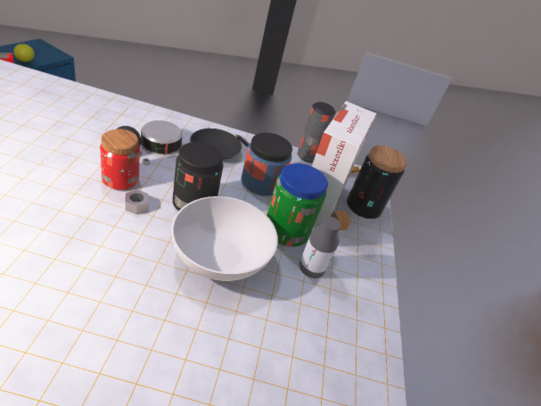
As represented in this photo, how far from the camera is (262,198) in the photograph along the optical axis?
32.92 inches

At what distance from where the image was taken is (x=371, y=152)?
0.80m

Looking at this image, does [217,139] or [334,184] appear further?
[217,139]

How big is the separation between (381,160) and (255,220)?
267mm

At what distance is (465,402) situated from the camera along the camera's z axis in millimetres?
1468

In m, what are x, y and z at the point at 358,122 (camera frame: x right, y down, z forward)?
(0.162, -0.147, 0.756)

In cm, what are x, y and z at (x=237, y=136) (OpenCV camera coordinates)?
(-7.8, -15.8, 97.7)

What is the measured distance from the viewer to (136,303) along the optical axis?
23.55 inches

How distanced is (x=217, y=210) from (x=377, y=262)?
1.021ft

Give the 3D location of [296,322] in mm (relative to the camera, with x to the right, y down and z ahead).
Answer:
(40, 183, 634)

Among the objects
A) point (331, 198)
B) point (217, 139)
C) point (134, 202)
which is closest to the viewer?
point (134, 202)

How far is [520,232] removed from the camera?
234.5cm

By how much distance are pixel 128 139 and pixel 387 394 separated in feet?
1.89

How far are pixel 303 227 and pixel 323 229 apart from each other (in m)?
0.07

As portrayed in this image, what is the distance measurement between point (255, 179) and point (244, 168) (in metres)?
0.04

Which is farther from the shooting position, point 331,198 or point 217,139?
point 217,139

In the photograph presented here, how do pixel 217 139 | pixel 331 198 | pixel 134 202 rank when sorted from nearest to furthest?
pixel 134 202 < pixel 331 198 < pixel 217 139

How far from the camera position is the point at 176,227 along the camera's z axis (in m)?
0.66

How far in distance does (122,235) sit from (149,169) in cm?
18.4

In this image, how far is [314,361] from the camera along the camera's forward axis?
591 mm

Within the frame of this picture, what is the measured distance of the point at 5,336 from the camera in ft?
1.72

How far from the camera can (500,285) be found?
1969 millimetres
